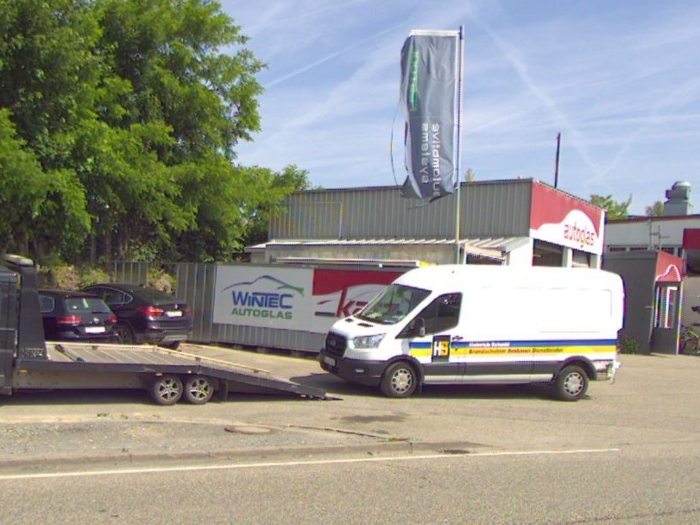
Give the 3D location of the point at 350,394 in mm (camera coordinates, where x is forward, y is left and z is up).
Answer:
(15548, 16, -2281)

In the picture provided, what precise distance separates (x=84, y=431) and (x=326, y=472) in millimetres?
3331

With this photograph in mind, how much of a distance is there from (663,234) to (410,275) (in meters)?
27.6

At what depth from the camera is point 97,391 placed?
13.8 meters

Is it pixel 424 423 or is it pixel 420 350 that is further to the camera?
pixel 420 350

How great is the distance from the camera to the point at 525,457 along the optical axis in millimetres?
10983

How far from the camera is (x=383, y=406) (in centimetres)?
1474

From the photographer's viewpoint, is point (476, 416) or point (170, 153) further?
point (170, 153)

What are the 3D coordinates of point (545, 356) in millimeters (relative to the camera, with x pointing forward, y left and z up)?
(17451, -3687, -1767)

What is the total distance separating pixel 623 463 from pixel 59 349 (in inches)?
341

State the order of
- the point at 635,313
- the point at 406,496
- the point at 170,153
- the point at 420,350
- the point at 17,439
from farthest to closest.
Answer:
the point at 635,313 → the point at 170,153 → the point at 420,350 → the point at 17,439 → the point at 406,496

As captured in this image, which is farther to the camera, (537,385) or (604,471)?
(537,385)

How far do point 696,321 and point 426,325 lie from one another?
2202 cm

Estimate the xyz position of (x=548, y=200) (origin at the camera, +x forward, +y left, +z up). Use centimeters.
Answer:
(2745, -576, 172)

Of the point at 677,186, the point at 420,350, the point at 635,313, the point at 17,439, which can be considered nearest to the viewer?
the point at 17,439

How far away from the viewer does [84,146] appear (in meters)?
22.3

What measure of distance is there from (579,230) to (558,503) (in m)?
23.5

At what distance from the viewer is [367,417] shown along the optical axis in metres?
13.4

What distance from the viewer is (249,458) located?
31.6ft

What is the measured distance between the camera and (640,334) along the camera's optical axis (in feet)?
104

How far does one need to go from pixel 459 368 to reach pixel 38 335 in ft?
26.6

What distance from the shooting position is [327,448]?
35.4 ft

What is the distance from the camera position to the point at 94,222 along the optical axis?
24.7m
